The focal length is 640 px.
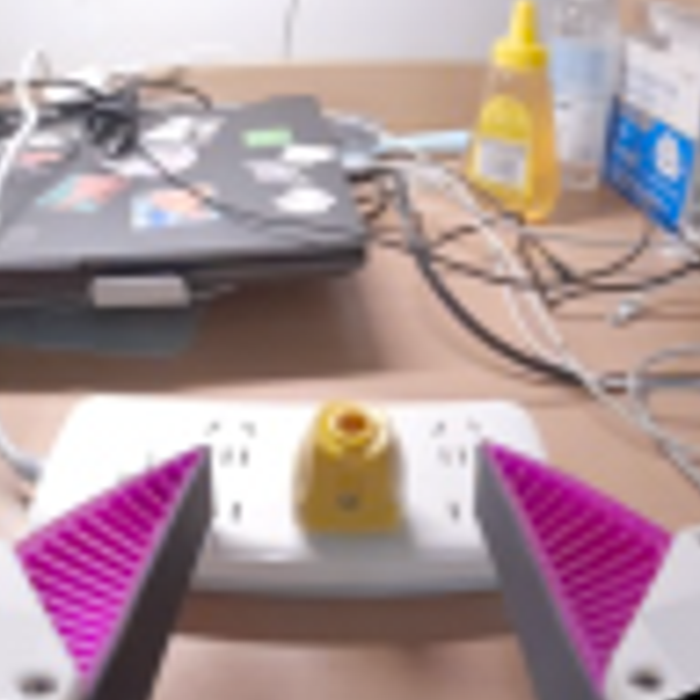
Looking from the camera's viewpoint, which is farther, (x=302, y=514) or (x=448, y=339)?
(x=448, y=339)

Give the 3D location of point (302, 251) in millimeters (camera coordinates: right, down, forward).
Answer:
(-21, -44, 284)

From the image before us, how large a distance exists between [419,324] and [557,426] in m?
0.098

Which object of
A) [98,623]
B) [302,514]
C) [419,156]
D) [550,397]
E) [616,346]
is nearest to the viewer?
[98,623]

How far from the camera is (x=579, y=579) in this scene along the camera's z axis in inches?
4.13

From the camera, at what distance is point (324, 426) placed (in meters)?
0.172

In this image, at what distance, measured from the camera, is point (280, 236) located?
11.38 inches

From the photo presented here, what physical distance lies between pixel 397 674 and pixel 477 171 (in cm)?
33.6

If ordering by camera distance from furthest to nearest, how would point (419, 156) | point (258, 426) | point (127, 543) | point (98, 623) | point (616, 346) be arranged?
point (419, 156), point (616, 346), point (258, 426), point (127, 543), point (98, 623)

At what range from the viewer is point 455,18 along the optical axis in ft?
2.096

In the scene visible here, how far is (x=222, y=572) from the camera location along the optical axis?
19.4 centimetres

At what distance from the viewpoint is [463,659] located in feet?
0.616

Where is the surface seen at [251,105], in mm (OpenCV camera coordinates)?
(-74, -181, 449)

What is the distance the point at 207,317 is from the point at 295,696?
0.213 metres

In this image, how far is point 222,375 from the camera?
0.989 ft

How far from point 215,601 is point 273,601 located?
0.065 ft

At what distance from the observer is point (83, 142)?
1.272 feet

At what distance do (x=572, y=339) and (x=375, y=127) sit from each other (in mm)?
255

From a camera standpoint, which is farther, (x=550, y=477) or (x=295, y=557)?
(x=295, y=557)

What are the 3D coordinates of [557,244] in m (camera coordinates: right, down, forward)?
(0.138, -0.066, 0.404)

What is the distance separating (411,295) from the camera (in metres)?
0.358

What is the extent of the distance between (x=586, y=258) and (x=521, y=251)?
0.044m

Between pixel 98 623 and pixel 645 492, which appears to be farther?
pixel 645 492
